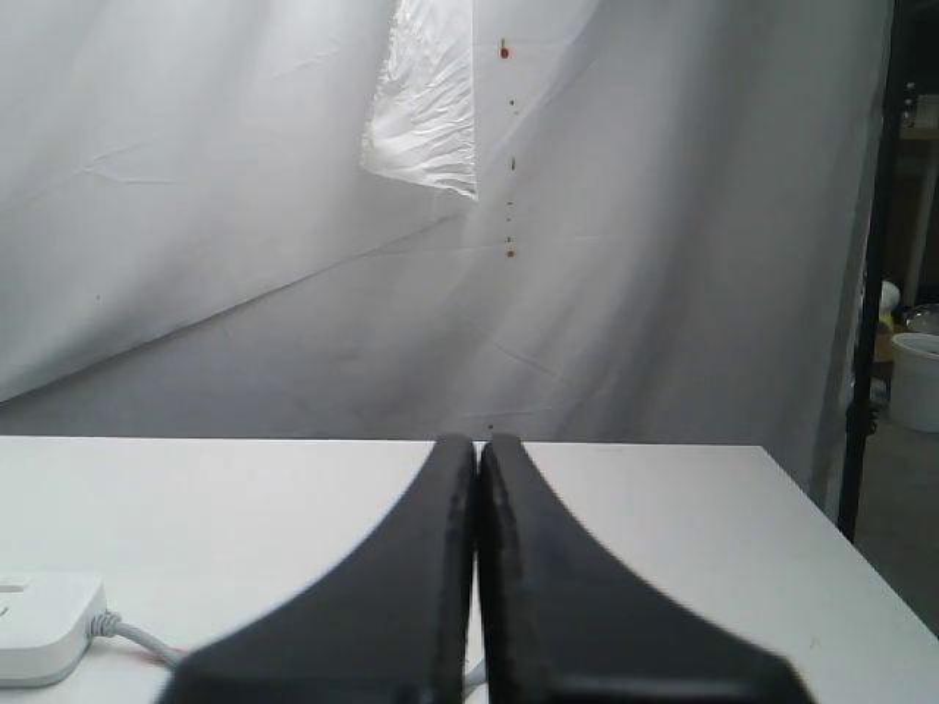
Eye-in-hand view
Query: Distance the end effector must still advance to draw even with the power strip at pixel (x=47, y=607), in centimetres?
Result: approx. 22.9 centimetres
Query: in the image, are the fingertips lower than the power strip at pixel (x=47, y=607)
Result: no
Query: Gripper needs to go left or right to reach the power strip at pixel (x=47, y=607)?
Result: left
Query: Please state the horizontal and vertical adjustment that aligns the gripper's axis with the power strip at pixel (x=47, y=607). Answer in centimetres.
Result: left: 23.4 centimetres, down: 21.9 centimetres
